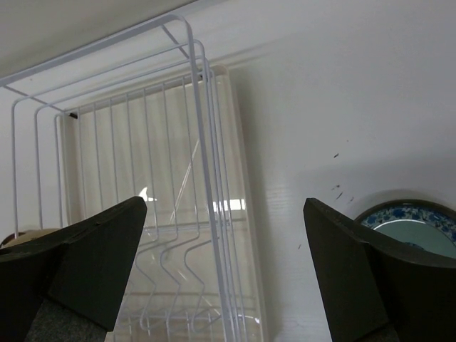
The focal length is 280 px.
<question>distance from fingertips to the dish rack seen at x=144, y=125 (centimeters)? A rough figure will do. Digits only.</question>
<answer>30</answer>
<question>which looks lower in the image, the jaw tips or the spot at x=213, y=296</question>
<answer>the spot at x=213, y=296</answer>
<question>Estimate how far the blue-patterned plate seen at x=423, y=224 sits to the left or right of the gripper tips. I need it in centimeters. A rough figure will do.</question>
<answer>right by 21</answer>
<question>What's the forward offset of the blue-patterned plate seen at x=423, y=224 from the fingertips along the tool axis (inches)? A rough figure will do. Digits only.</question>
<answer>3</answer>
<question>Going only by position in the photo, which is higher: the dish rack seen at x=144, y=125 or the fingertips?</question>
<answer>the dish rack seen at x=144, y=125</answer>
